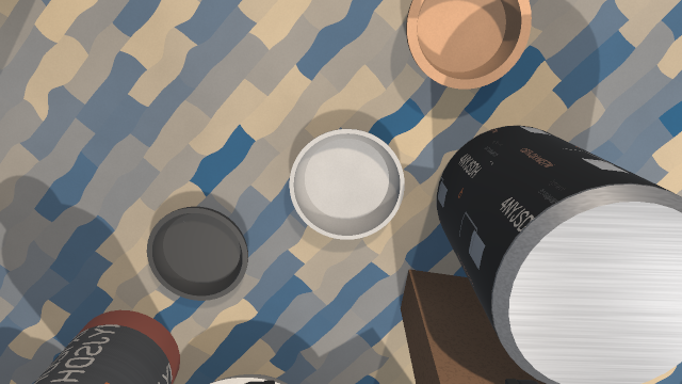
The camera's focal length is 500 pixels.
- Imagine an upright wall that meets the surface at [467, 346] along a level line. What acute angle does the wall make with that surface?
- 0°
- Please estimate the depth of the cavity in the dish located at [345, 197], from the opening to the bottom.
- 11 millimetres
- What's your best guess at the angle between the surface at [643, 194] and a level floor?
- 45°
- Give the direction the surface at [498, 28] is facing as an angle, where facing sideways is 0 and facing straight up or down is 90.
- 90°
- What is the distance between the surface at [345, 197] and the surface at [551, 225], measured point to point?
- 125 millimetres
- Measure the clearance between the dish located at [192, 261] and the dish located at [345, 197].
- 32 millimetres
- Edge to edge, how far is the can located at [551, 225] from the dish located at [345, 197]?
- 18 millimetres
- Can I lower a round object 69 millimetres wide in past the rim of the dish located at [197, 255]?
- No
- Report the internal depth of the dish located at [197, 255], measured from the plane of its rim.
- 8 millimetres
